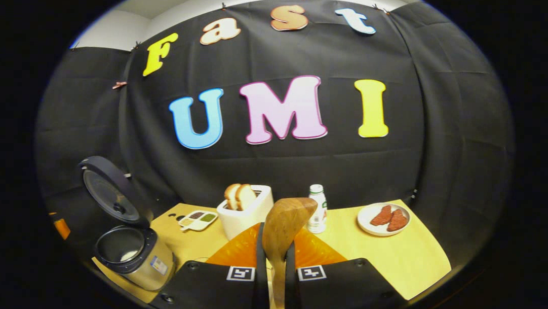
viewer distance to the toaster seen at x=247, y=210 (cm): 44.1
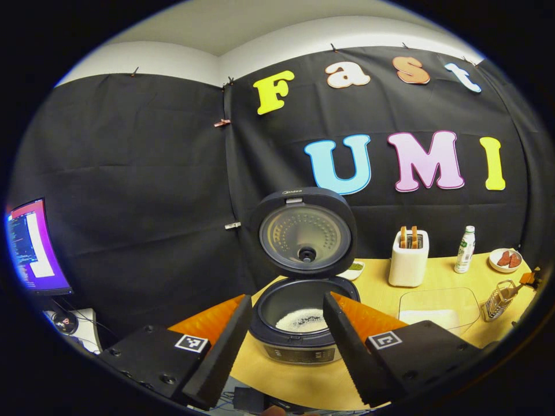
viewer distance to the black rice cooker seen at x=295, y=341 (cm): 23.0
